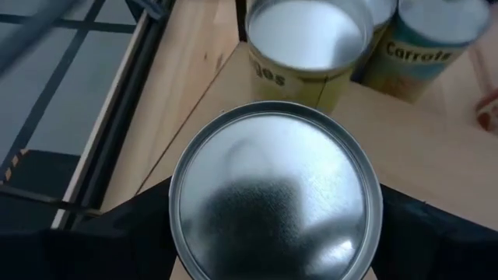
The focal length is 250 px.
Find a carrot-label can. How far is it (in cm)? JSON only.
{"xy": [427, 39], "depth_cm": 18.1}
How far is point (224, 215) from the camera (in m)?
0.08
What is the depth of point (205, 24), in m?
0.33
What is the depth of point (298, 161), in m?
0.09
